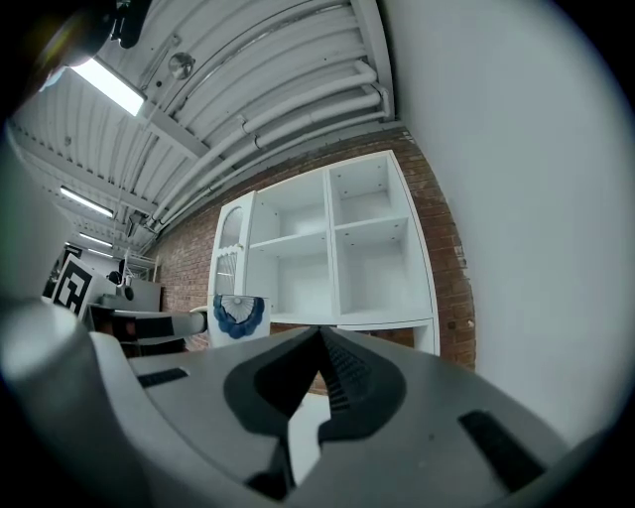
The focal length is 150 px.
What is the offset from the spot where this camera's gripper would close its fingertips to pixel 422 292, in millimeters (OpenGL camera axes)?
(326, -67, -297)

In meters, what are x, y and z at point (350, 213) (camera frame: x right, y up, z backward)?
(0.173, 0.218, -0.798)

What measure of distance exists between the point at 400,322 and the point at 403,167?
0.940 m

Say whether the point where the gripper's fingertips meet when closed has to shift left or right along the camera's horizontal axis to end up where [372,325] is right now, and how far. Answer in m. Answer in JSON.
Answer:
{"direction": "right", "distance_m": 0.164}

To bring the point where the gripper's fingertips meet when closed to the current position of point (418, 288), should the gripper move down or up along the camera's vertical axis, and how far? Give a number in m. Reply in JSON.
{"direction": "down", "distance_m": 0.065}

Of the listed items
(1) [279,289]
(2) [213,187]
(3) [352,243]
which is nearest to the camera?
(3) [352,243]

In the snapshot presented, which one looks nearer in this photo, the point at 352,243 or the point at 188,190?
the point at 352,243

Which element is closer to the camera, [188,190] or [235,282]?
[235,282]

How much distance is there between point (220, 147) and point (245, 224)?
963mm

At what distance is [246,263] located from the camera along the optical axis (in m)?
0.645

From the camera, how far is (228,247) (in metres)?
0.712

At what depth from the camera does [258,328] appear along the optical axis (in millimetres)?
141

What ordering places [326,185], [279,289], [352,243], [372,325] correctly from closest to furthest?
1. [372,325]
2. [326,185]
3. [352,243]
4. [279,289]

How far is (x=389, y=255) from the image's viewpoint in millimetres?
663

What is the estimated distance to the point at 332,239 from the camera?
0.523 m

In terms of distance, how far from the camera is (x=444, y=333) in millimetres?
526

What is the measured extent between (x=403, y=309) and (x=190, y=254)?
2.245 metres

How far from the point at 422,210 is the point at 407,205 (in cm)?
38.1

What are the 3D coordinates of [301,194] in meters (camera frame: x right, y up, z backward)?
(-0.101, 0.328, -0.804)

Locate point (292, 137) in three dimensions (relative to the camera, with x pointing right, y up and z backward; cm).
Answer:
(-22.8, 97.7, -106.7)

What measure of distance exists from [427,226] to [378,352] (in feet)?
2.762

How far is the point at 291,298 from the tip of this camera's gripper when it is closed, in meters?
0.727

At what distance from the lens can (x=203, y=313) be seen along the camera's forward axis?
0.140 m

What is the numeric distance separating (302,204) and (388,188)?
0.500 m

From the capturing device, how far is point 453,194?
1.950 feet

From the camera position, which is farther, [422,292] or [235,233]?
[235,233]

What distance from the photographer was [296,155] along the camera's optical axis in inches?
49.34
